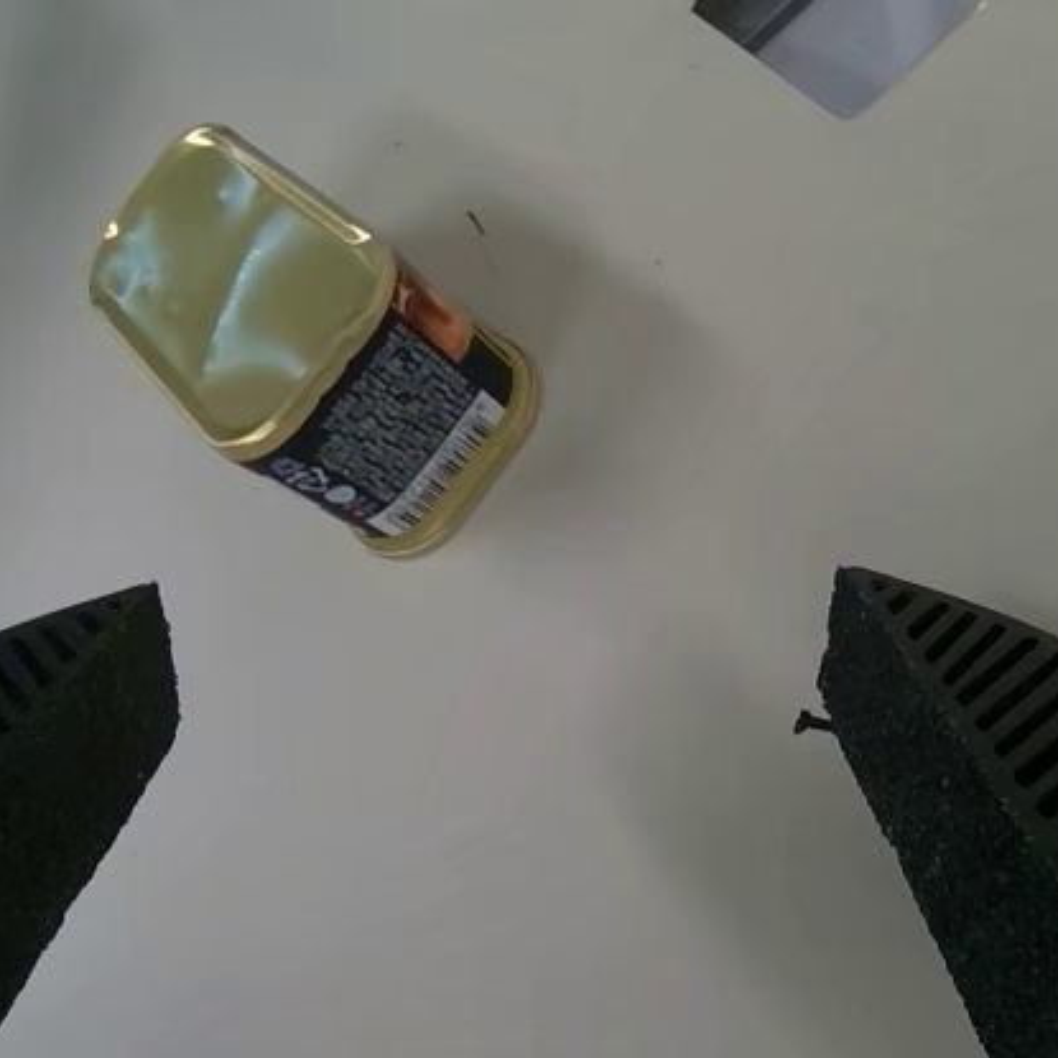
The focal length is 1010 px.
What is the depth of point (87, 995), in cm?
23.1
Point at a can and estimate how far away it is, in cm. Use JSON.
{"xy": [314, 358], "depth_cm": 18.1}
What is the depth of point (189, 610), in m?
0.252
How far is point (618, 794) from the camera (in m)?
0.177
